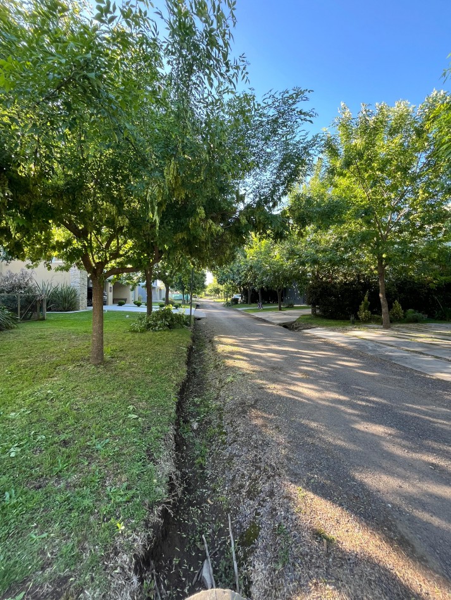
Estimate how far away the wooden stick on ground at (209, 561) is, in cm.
201.6
